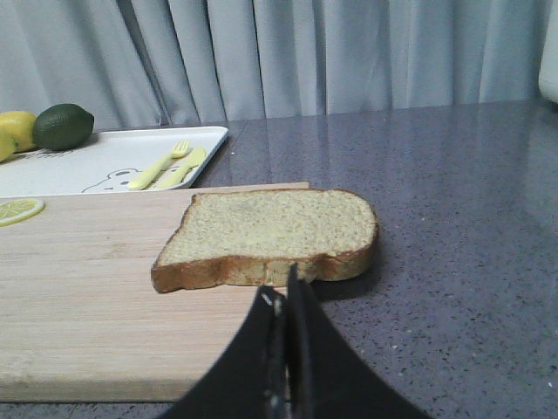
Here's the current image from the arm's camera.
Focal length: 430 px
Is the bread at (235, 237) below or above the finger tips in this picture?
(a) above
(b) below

a

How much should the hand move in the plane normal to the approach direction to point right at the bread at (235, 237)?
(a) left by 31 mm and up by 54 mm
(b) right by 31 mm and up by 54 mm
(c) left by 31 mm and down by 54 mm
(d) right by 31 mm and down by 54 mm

c

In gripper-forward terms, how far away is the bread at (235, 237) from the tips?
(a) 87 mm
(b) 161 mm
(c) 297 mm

b

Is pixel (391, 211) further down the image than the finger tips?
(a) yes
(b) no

b

